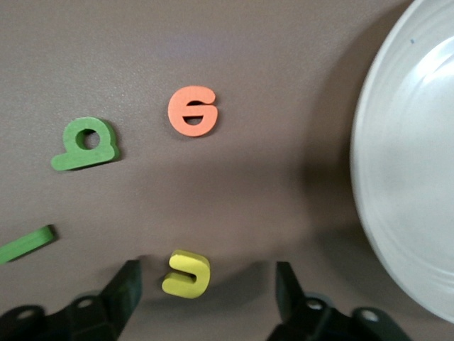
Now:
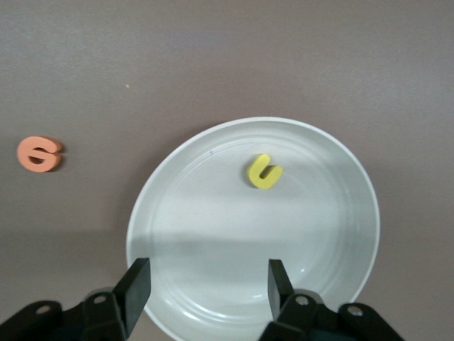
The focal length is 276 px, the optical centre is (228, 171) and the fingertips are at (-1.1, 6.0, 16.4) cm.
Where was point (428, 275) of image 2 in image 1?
out of view
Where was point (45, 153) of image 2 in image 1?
[202, 106]
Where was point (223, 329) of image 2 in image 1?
out of view
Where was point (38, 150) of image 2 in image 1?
[193, 105]
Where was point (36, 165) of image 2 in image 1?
[195, 126]
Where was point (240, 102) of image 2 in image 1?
out of view
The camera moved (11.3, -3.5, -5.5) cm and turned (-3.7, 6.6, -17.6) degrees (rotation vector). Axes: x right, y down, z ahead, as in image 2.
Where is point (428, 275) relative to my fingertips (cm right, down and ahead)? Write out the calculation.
In image 1: out of view, so can't triangulate
Depth by eye ≈ 26.8 cm
Right of the camera ≈ 19.7 cm
Down from the camera ≈ 10.3 cm
Offset = (right, down, depth) − fingertips = (19.7, 10.3, 26.8) − (-1.1, 6.0, 16.4) = (20.8, 4.3, 10.4) cm
Would the fingertips close on that exact spot? no
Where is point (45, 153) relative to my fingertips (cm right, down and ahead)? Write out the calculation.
In image 1: (202, 106)
Lens distortion: small
With the camera's turn undone = (202, 106) rotated by (3.7, -6.6, 17.6) degrees = (194, 76)
Shift in x = 194 − 45 = 149 px
Pixels from centre = 194 − 228 = -34 px
Depth = (focal length × move right − pixels from centre × move ahead) ÷ shift = (276 × 11.3 − (-34) × (-5.5)) ÷ 149 = (3118.8 − 187) ÷ 149 = 2931.8 ÷ 149 = 19.7 cm
Right of the camera ≈ -13.3 cm
Down from the camera ≈ -1.3 cm
Offset = (right, down, depth) − fingertips = (-13.3, -1.3, 19.7) − (-1.1, 6.0, 16.4) = (-12.2, -7.3, 3.3) cm
Would the fingertips close on that exact spot? no
